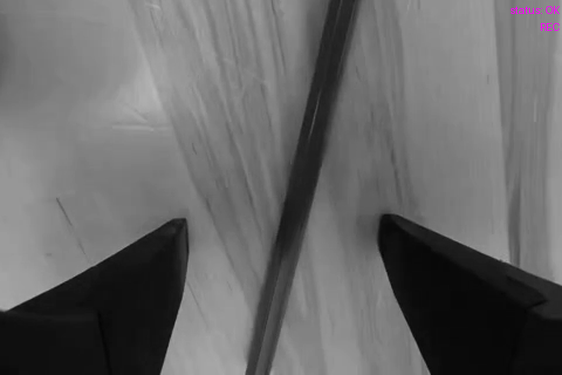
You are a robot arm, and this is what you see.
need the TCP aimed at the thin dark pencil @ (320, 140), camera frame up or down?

up

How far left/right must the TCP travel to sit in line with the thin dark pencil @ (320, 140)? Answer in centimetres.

right 0.9

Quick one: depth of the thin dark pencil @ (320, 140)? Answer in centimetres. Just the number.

9.9

